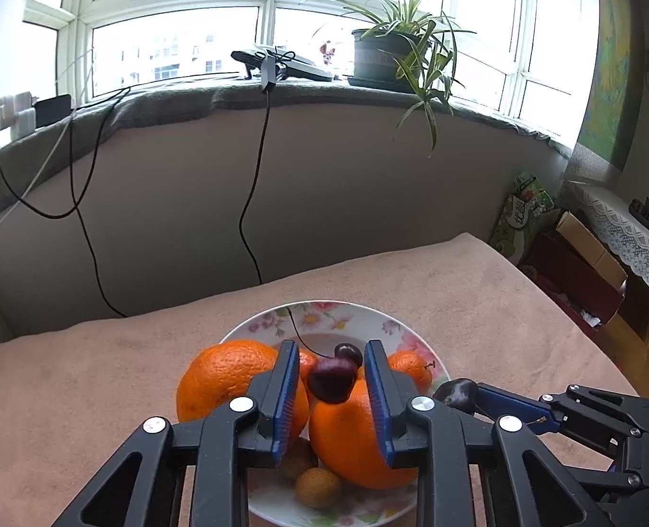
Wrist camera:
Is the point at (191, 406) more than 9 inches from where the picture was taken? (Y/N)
N
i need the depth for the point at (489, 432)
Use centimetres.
6.4
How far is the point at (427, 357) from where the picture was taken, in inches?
8.1
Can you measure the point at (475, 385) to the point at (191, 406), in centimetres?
14.9
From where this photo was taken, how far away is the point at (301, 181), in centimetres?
40.5
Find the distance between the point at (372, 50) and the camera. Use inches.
15.9
